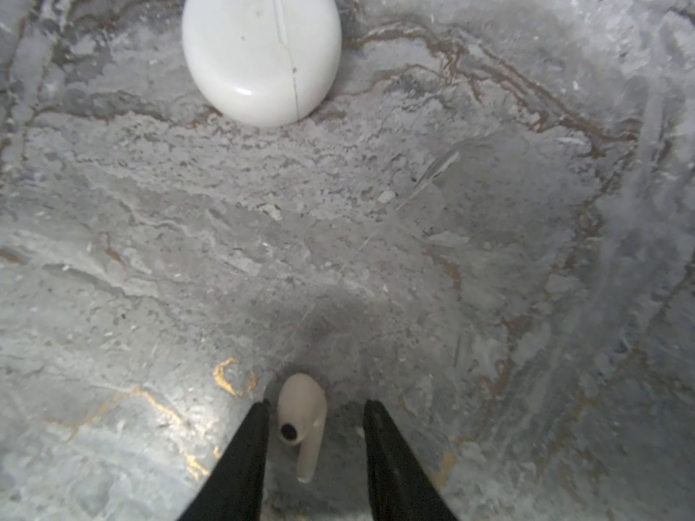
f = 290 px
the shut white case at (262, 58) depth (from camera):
0.082 m
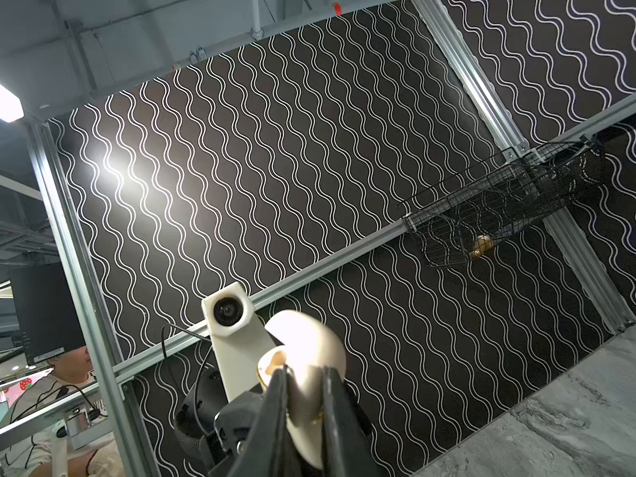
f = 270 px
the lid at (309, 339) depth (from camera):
0.105 m
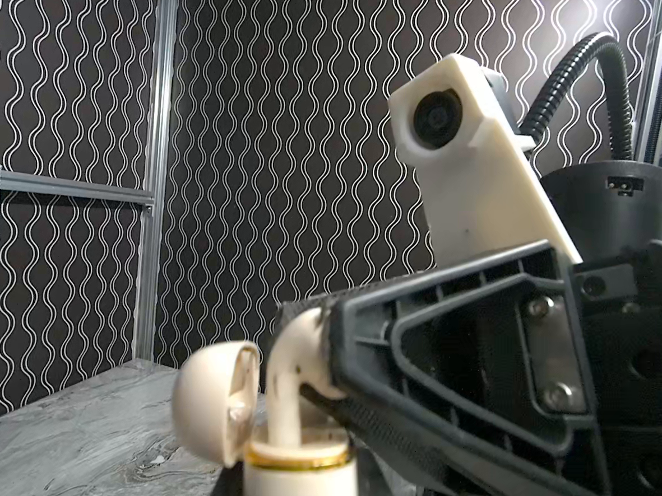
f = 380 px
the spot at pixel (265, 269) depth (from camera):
0.899 m
